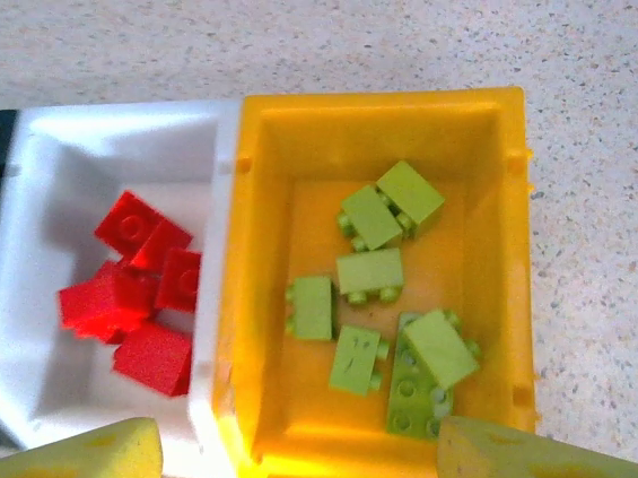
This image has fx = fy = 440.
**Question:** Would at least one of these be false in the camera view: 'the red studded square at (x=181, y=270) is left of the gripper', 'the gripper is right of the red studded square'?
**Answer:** no

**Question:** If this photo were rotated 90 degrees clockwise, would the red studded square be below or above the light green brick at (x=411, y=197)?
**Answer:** above

